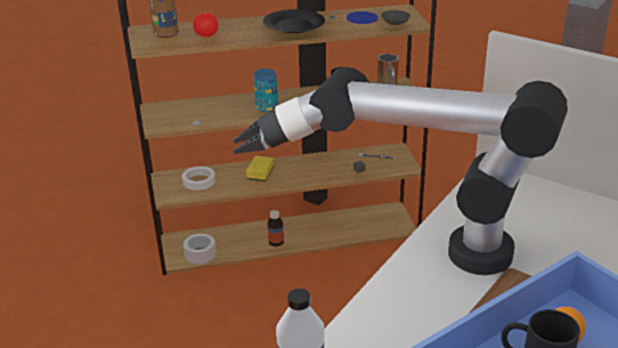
pixel (202, 210) camera range - 2.9 m
pixel (324, 196) camera depth - 2.9 m
farther target (pixel (375, 88), pixel (243, 29)) - pixel (243, 29)
shallower of pixel (617, 322) and pixel (432, 41) - pixel (617, 322)
pixel (607, 258) range from camera - 1.4 m
pixel (617, 322)–pixel (432, 41) distance - 1.3 m
distance pixel (607, 258) to pixel (375, 88) - 0.5 m
range pixel (202, 210) to pixel (324, 196) - 0.4 m
